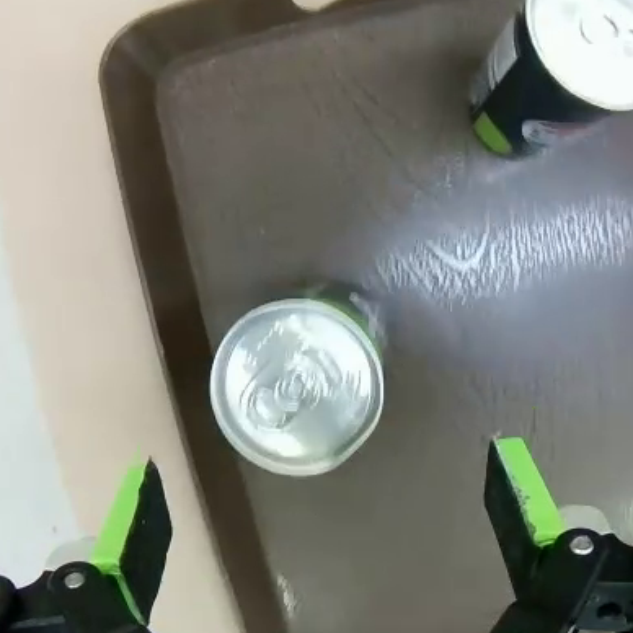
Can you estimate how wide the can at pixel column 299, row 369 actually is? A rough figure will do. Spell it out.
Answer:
Five centimetres.
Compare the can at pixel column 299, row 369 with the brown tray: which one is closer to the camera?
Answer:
The can.
